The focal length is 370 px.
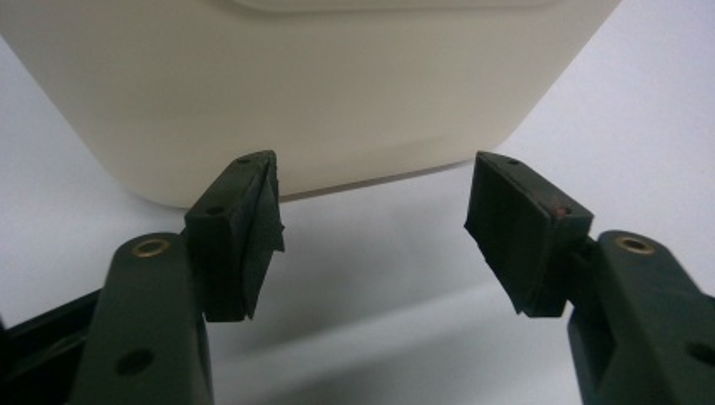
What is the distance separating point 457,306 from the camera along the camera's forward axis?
0.435 feet

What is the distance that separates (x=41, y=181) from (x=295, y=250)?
0.095m

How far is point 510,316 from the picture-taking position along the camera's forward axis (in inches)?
5.28

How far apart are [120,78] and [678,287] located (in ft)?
0.376

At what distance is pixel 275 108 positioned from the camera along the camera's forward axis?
0.096 metres

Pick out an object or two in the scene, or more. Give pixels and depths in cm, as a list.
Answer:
- white bin (338,83): 9.4 cm

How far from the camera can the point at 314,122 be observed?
0.348 ft

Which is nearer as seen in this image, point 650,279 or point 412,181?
point 650,279

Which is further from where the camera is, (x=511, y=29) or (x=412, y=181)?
(x=412, y=181)

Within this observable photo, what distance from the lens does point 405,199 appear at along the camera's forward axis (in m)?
0.153

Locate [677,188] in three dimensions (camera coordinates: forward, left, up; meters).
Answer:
(0.188, -0.166, 0.008)

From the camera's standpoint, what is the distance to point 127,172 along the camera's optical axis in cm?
10.9

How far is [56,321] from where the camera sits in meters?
0.065

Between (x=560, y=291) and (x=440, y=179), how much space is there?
87mm

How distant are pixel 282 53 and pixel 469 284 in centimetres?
10.4

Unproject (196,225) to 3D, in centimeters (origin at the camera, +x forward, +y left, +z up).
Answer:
(7.4, 3.3, -0.5)

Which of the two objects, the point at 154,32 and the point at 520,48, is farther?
the point at 520,48

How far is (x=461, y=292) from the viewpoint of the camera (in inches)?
5.34
